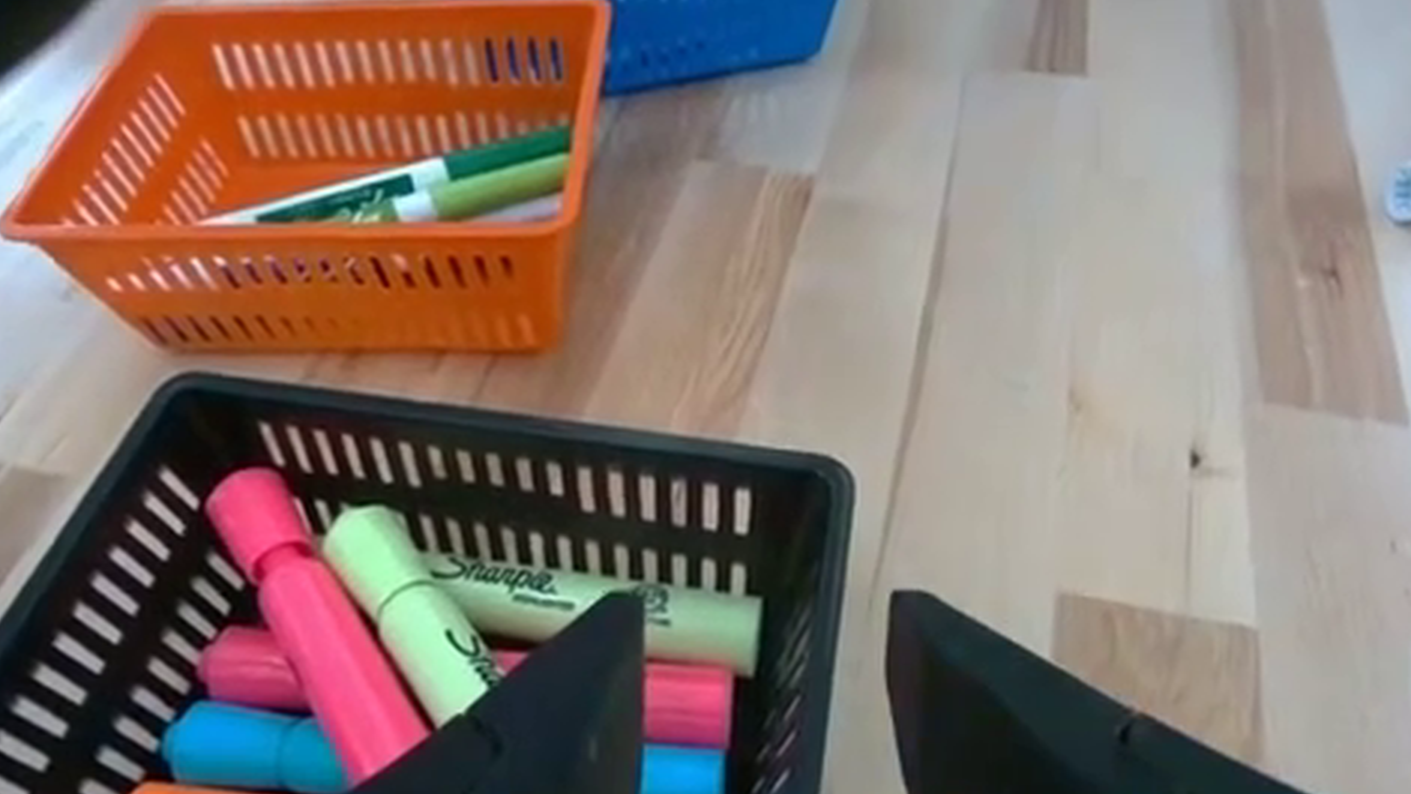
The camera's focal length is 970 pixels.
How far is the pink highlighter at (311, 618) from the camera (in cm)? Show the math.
Real size ≈ 1.7 cm
Edges: (276, 639), (348, 598)
Size in pixels = √((348 − 276)² + (639 − 598)²) = 83 px
Depth = focal length × real size / size in pixels = 970 × 1.7 / 83 = 19.9 cm
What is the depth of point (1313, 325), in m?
0.28
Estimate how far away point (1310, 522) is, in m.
0.24
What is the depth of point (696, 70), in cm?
36.2
